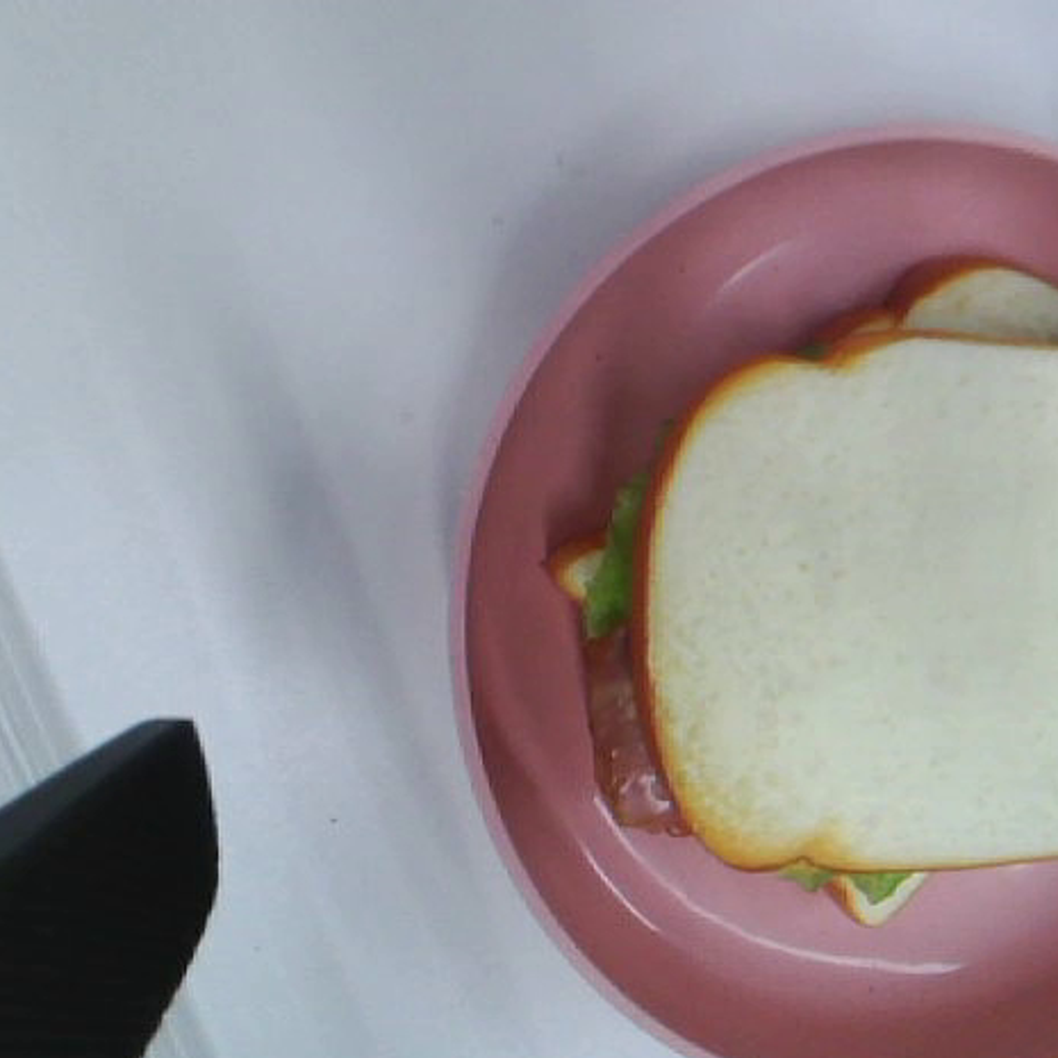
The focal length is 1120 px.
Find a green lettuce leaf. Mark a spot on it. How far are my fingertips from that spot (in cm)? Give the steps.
Where the fingertips would meet: at (664, 791), depth: about 12.1 cm
Green lettuce leaf: at (610, 590), depth: about 22.6 cm
Ahead = object depth - fingertip depth = 22.6 - 12.1 = 10.5 cm
Right of the fingertips: about -1.1 cm
Down from the fingertips: about -1.3 cm
Distance = sqrt(ahead^2 + right^2 + down^2) = sqrt(10.5^2 + (-1.1)^2 + (-1.3)^2) = 10.6 cm
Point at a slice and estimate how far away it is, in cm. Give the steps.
Pixel: (929, 556)
Edges: (948, 339), (986, 863)
Size in pixels = sqrt((986 - 948)^2 + (863 - 339)^2) = 525 px
Actual size: about 10.2 cm
Distance from the camera = focal length * actual size / size in pixels = 1120 * 10.2 / 525 = 21.8 cm
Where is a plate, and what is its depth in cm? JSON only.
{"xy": [1011, 968], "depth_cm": 27.0}
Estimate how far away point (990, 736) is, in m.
0.218
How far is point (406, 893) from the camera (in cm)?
25.5
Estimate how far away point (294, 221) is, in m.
0.240
